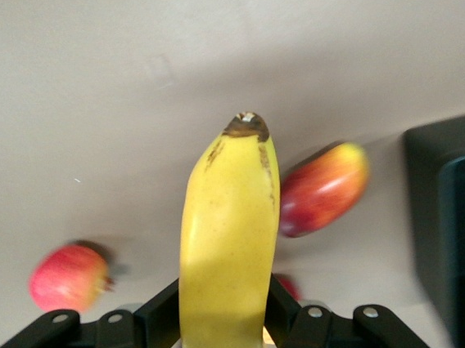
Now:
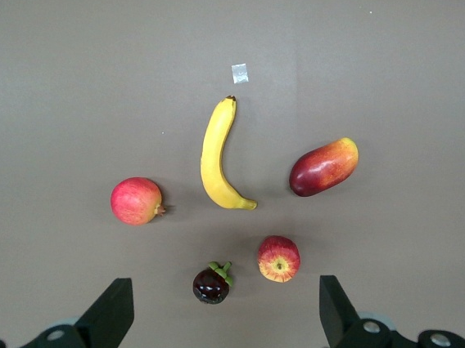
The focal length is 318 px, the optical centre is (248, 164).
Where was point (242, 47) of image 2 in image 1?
[151, 28]
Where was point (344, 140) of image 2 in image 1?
[340, 153]
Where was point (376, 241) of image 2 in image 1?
[400, 257]
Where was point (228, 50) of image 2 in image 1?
[130, 37]
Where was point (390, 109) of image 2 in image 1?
[409, 81]
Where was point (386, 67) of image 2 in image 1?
[397, 11]
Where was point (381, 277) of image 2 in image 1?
[410, 293]
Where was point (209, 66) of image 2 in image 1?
[109, 71]
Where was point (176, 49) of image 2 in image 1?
[47, 54]
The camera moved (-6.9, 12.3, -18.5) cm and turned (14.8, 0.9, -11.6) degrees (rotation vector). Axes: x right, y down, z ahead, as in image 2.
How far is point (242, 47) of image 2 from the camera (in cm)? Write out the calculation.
Match in image 1: (151, 28)
Lens distortion: small
Without the rotation = (151, 28) rotated by (-14.8, -0.9, 11.6) degrees = (173, 101)
Parallax in x = 173 - 242 = -69 px
Pixels from centre = 173 - 248 = -75 px
Depth = (focal length × move right - pixels from centre × move ahead) / parallax = (318 × (-6.9) - (-75) × (-18.5)) / (-69) = (-2194.2 - 1387.5) / (-69) = -3581.7 / (-69) = 51.9 cm
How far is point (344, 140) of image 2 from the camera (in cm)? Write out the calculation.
Match in image 1: (340, 153)
Lens distortion: small
Without the rotation = (340, 153) rotated by (-14.8, -0.9, 11.6) degrees = (329, 255)
Parallax in y = 255 - 140 = 115 px
Pixels from centre = 255 - 164 = 91 px
Depth = (focal length × move down - pixels from centre × move ahead) / parallax = (318 × 12.3 - 91 × (-18.5)) / 115 = (3911.4 - (-1683.5)) / 115 = 5594.9 / 115 = 48.7 cm
